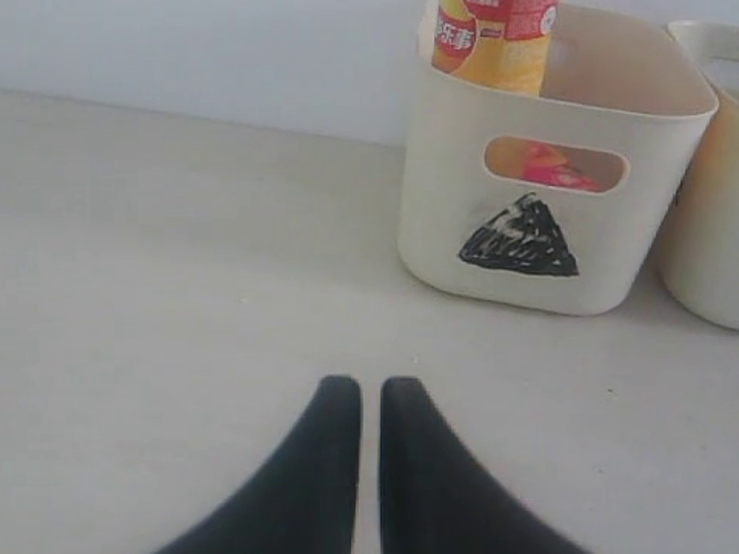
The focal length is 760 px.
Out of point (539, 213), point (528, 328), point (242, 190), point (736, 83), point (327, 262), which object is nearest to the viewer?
point (539, 213)

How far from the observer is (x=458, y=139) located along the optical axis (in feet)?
1.382

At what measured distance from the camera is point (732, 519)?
36.4 centimetres

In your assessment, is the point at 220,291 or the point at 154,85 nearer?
the point at 220,291

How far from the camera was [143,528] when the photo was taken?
1.046 feet

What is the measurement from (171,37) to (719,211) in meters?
0.449

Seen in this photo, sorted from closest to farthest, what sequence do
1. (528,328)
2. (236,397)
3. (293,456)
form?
(293,456)
(236,397)
(528,328)

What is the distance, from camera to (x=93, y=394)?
0.378 meters

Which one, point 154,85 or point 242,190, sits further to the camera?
point 154,85

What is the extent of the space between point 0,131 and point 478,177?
0.397m

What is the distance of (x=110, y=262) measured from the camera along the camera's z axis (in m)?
0.473

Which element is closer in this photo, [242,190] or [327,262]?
[327,262]

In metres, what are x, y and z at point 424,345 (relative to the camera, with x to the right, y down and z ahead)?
(0.032, 0.040, 0.445)

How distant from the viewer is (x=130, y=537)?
0.315 metres

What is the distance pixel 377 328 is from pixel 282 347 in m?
0.060

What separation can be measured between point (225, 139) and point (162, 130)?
53 millimetres

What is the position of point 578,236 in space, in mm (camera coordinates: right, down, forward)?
(123, -24, 446)

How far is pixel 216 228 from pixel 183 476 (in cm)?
21.9

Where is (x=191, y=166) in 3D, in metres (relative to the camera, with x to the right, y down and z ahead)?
(-0.140, -0.087, 0.596)

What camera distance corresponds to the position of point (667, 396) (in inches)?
17.08

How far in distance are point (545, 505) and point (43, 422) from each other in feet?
0.776

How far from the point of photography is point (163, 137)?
2.083ft

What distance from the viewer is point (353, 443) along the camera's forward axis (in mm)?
92
